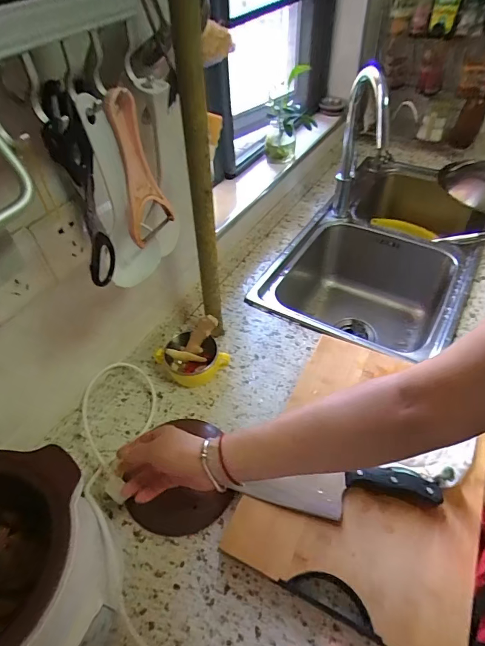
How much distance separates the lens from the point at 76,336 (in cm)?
58.2

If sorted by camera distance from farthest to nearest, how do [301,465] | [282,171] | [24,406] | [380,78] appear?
[282,171] > [380,78] > [24,406] > [301,465]

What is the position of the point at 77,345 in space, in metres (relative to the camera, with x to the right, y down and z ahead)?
(-0.249, 0.034, 0.589)

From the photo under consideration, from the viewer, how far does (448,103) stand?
120.2 cm

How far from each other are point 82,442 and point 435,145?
4.240 ft

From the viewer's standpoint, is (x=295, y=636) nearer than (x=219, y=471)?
No

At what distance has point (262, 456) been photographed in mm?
404

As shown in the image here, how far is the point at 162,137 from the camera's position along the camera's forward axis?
1.783 ft

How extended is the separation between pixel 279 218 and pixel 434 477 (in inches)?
27.48

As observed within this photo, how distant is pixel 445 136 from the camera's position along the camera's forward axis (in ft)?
4.01

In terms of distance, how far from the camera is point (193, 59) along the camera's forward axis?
0.44 m

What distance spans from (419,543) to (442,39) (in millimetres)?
1219

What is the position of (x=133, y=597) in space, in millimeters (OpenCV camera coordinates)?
(-136, 342, 487)

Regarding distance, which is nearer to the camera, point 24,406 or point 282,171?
point 24,406

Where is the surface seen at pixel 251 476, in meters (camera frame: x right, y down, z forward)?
(0.010, 0.161, 0.412)

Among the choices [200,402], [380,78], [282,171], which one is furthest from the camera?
[282,171]

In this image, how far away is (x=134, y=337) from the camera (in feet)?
2.31

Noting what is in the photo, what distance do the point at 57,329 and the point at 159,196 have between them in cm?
25.8

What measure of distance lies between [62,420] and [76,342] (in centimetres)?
12.8

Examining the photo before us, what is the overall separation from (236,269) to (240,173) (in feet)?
0.89

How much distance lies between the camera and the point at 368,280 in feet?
3.59

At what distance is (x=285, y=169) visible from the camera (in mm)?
1011
